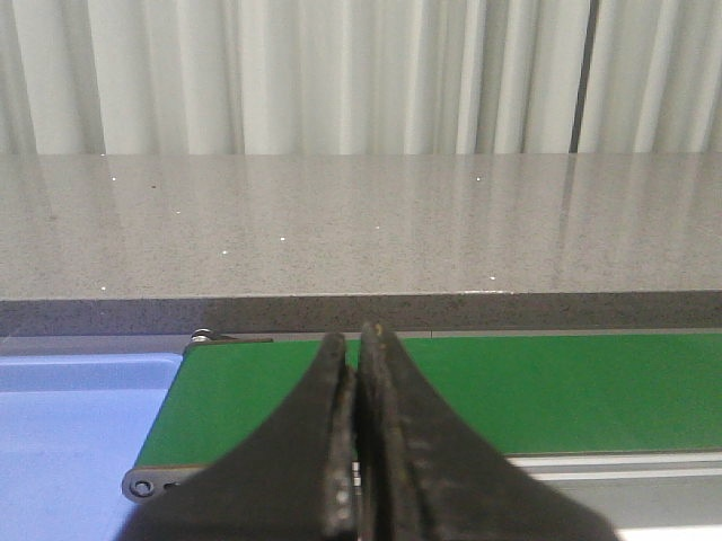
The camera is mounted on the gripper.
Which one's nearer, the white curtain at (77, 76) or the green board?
The green board.
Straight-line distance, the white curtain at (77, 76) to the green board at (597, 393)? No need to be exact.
Approx. 109 centimetres.
